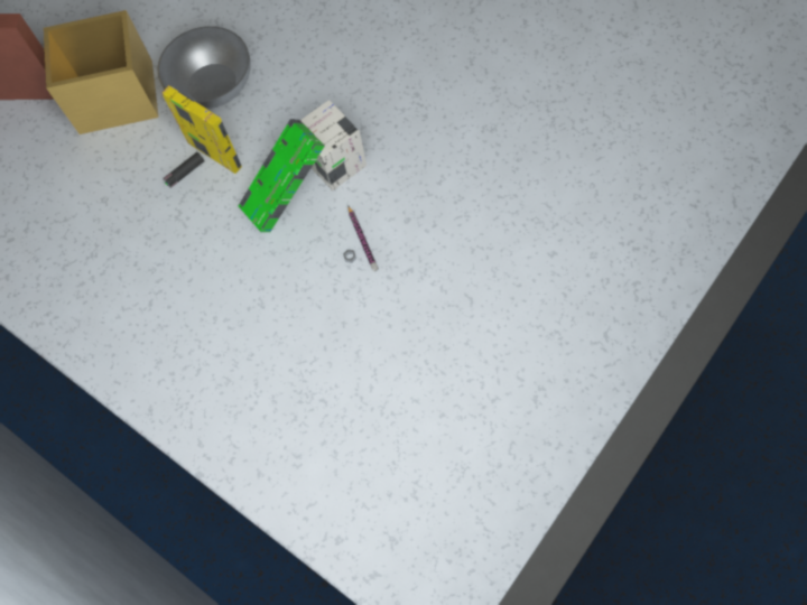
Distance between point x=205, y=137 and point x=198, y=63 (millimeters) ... 151
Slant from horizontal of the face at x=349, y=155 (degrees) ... 90
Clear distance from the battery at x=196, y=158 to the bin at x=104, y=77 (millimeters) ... 77
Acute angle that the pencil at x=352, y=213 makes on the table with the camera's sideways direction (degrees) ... 69
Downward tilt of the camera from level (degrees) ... 66
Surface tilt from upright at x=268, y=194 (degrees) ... 50
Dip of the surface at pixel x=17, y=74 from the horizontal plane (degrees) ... 90
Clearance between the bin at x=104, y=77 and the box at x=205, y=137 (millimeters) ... 54
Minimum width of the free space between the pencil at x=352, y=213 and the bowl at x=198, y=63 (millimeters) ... 190
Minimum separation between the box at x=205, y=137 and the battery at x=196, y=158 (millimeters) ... 5
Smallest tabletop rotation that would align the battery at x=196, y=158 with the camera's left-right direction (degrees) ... 43
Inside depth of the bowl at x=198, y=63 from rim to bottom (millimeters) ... 38
